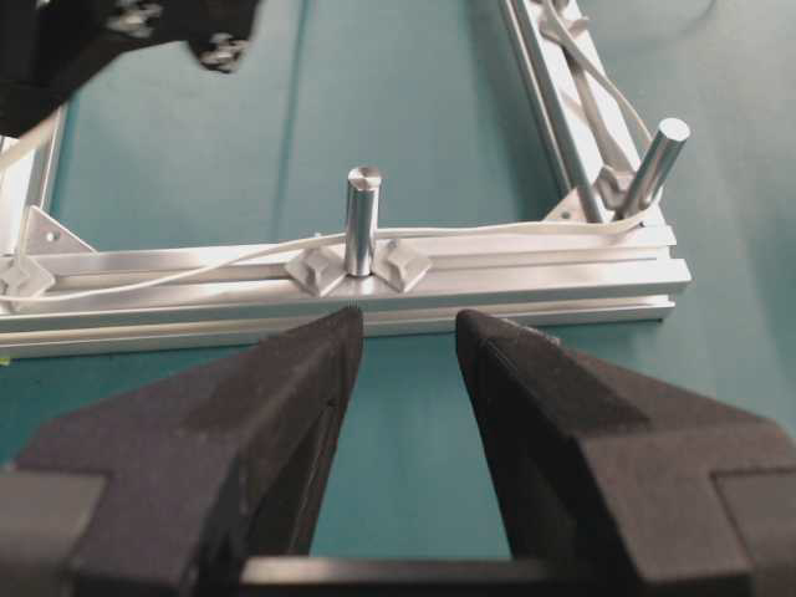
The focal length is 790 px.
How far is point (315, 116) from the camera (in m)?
0.41
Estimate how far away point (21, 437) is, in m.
0.30
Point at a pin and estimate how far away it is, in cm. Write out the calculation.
Location: (361, 222)
Opposite edges: (346, 221), (377, 223)
Apparent size = √((377 − 346)² + (223 − 221)²) = 31 px
Actual size ≈ 1.2 cm
Depth = focal length × actual size / apparent size = 790 × 1.2 / 31 = 30.6 cm
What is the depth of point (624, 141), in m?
0.38
